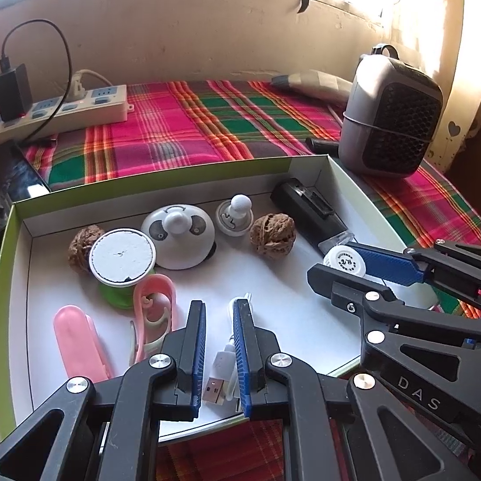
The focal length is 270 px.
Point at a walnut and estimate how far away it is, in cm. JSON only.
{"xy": [273, 233], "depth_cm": 15.6}
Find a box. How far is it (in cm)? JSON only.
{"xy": [34, 282], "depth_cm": 14.1}
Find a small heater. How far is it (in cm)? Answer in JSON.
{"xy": [394, 104], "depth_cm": 19.0}
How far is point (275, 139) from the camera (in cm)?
28.6
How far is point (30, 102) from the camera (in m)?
0.259
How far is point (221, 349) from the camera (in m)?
0.134
